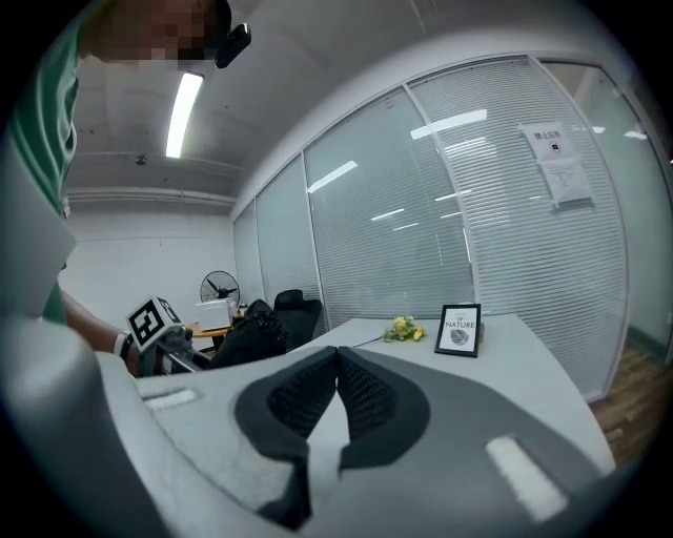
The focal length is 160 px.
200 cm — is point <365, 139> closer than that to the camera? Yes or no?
Yes
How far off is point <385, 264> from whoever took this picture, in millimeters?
1018 mm
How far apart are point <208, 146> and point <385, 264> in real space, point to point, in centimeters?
376.2 cm
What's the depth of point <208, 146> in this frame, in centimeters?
208.7 cm
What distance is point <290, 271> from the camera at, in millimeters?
1661 mm
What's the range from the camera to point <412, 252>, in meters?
0.902 m
